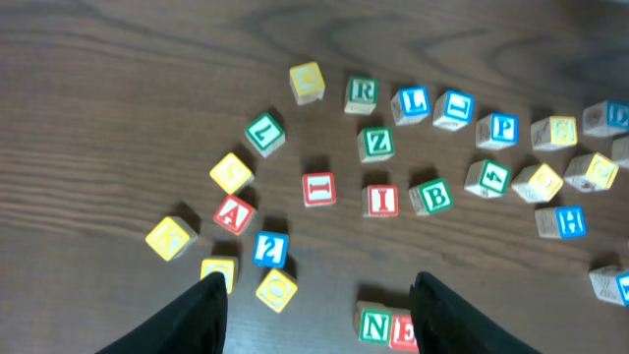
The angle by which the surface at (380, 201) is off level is 1 deg.
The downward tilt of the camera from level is 81 deg.
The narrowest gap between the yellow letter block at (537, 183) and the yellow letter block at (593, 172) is 2.7 centimeters.
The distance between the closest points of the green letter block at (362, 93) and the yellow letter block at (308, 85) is 2.3 centimeters.
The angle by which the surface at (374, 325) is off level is 1 deg.
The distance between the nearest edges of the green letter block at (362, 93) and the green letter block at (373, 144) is 2.2 centimeters.
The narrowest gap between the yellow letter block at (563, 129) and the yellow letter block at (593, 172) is 1.8 centimeters.
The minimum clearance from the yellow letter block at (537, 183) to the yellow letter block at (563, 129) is 2.7 centimeters.
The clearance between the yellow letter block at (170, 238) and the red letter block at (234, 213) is 2.6 centimeters.
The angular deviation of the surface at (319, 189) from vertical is 89 deg.
